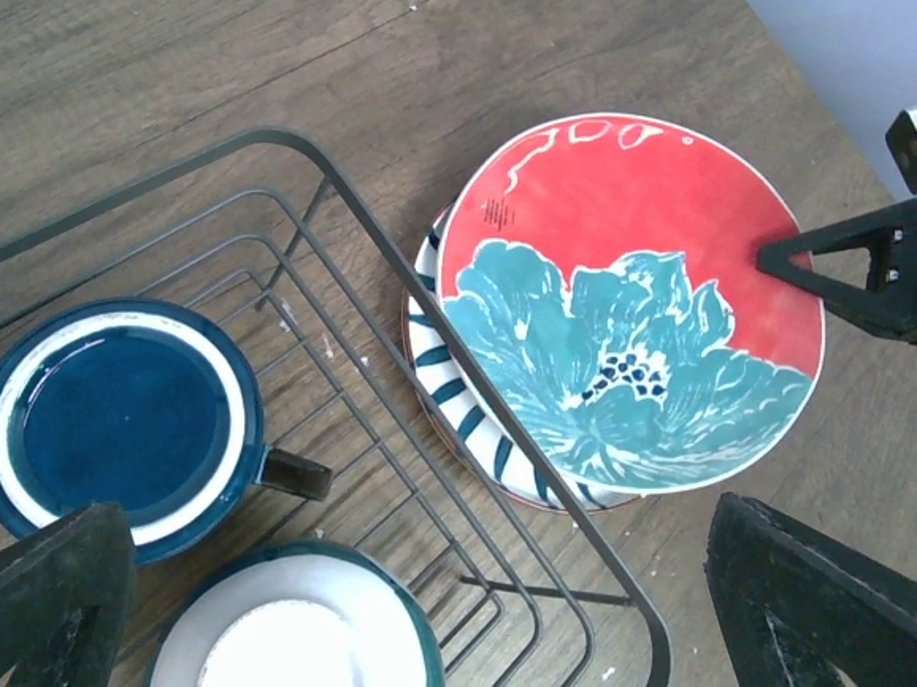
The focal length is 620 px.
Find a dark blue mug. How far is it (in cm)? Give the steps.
Position in the image: (116, 416)
Edge pixels: (87, 303), (181, 551)
Apparent size = √((181 − 87)² + (551 − 303)²) = 265 px
True size ≈ 8.1 cm
Depth = focal length × true size / apparent size = 620 × 8.1 / 265 = 19.0 cm
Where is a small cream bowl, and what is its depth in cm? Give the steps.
Position in the image: (292, 633)
Edge pixels: (183, 613), (422, 613)
Apparent size = 422 − 183 = 239 px
True size ≈ 8.6 cm
Depth = focal length × true size / apparent size = 620 × 8.6 / 239 = 22.3 cm
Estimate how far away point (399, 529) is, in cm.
31.4
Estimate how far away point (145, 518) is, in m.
0.182
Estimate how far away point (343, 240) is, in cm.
34.4
